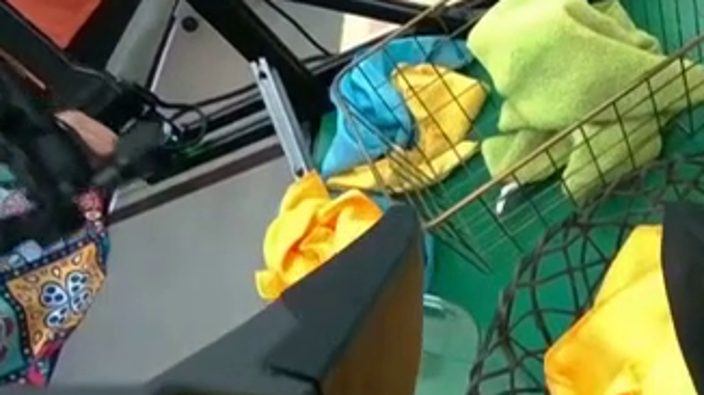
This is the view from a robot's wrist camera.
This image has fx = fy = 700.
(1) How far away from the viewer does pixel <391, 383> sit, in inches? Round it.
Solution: 3 inches.
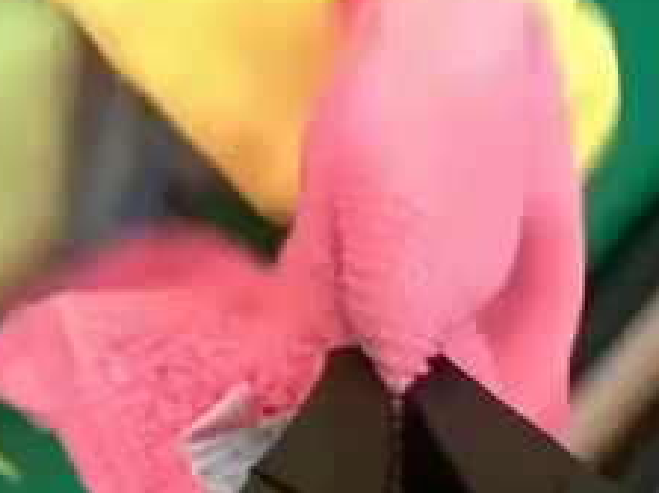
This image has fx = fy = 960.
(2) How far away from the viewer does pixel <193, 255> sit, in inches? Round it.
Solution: 11 inches.
